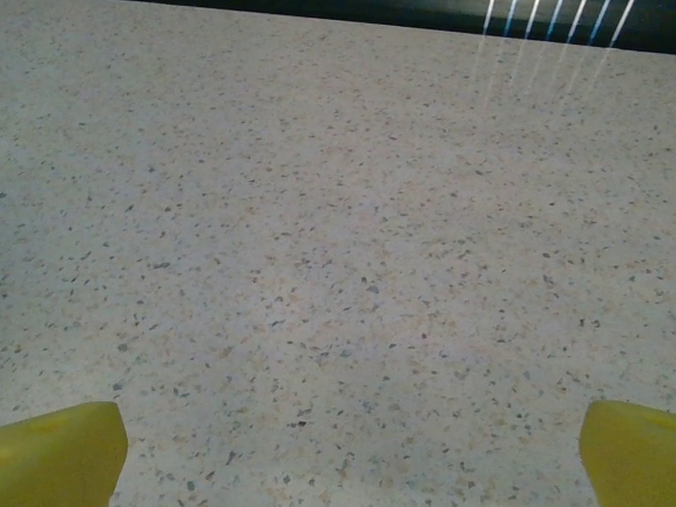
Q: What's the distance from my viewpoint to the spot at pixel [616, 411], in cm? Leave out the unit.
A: 8.2
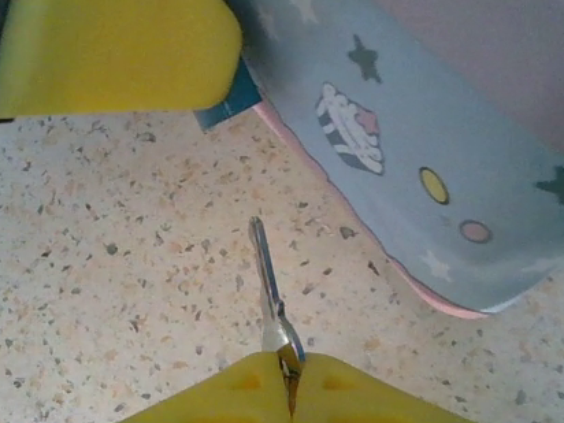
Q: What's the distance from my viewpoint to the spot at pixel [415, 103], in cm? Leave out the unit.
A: 6.6
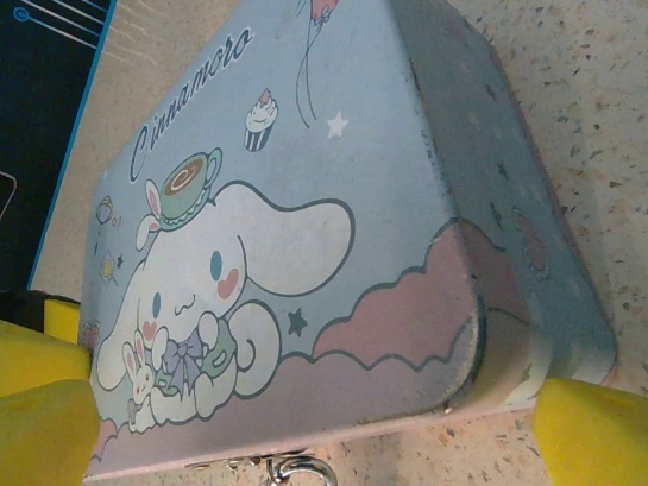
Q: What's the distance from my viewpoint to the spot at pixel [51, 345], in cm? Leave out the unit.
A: 16.4
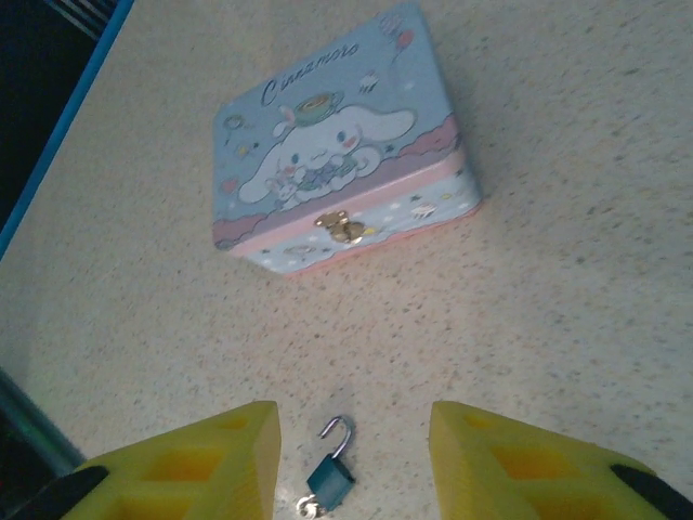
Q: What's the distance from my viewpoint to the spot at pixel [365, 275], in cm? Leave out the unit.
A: 31.2
